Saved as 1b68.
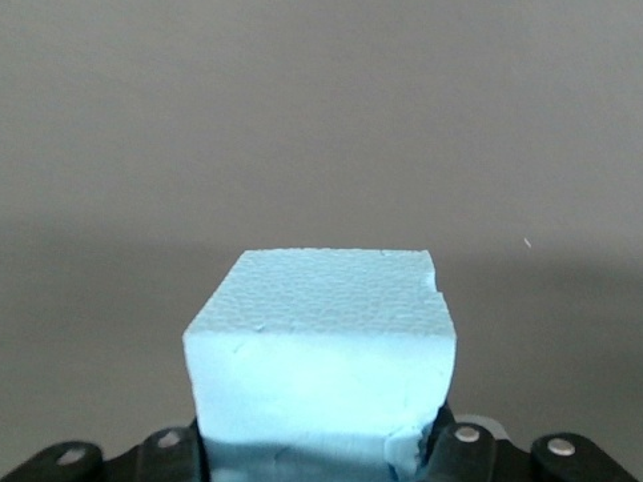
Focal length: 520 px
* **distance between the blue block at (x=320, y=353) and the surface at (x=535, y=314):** 34 cm
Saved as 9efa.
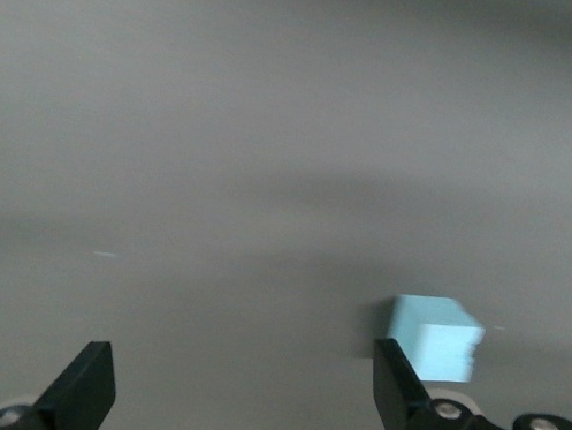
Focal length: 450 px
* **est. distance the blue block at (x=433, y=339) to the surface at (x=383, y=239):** 11 cm
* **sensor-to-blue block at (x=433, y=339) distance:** 43 cm
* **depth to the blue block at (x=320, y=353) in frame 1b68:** 11 cm
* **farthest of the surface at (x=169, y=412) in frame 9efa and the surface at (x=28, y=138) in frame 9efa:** the surface at (x=169, y=412) in frame 9efa
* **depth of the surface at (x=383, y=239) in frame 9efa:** 45 cm
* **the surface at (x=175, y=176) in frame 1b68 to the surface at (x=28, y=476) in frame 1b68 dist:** 31 cm
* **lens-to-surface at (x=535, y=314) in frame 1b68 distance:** 40 cm
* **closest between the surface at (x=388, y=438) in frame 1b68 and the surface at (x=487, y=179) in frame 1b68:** the surface at (x=388, y=438) in frame 1b68
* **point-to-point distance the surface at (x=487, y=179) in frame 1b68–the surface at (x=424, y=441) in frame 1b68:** 29 cm
